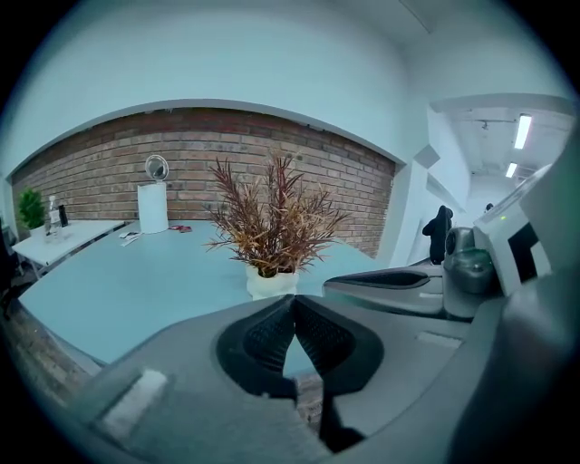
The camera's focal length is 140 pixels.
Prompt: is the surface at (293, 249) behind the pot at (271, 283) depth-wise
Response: No.

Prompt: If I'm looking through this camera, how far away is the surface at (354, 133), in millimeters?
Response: 745 mm.

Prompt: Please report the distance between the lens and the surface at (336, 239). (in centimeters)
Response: 68.8 cm.

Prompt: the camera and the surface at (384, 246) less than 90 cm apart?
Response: No.

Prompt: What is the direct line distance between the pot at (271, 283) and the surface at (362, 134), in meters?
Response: 1.062 m.

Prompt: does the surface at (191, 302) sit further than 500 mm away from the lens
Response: No.

